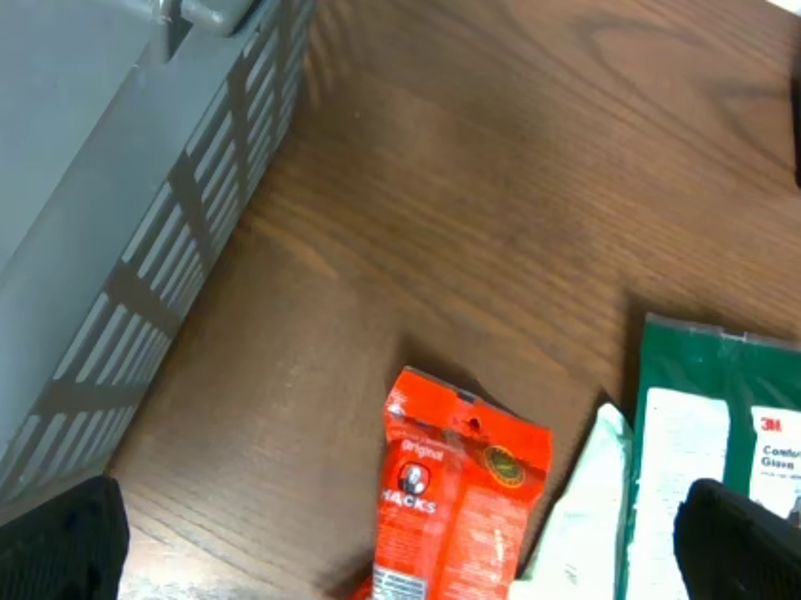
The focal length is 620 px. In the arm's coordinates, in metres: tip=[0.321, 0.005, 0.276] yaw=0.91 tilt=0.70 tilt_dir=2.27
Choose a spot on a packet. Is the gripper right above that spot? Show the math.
Packet: pixel (470, 456)
Where the gripper would land: (309, 454)
Gap right in the image ≈ 0.091 m
Gap up in the image ≈ 0.001 m
Image right, in the arm's axes = (cos(yaw), sin(yaw)) = (cos(0.91), sin(0.91)) = (0.614, 0.790)
Image up, in the arm's axes = (-sin(yaw), cos(yaw)) = (-0.790, 0.614)
Move = gap right × image right + gap up × image up = 0.091 × (0.614, 0.790) + 0.001 × (-0.790, 0.614) = (0.055, 0.073) m
Target = tip + move = (0.321, 0.005) + (0.055, 0.073) = (0.376, 0.078) m
Distance to move = √(0.055² + 0.073²) = 0.091 m
Lined up (within 0.02 m)? 0.091 ≥ 0.02, so no
